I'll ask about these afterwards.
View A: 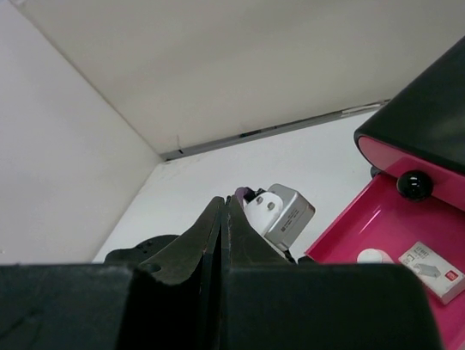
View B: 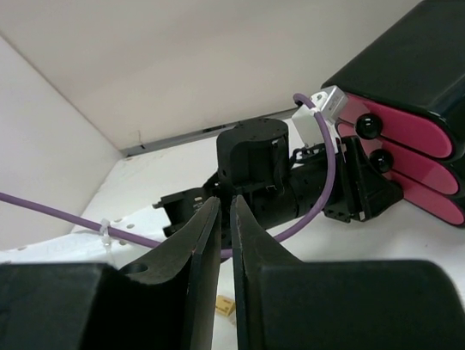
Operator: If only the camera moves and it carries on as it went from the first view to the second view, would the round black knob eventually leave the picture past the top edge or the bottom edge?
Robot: the top edge
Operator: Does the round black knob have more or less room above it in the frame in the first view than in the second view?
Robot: more
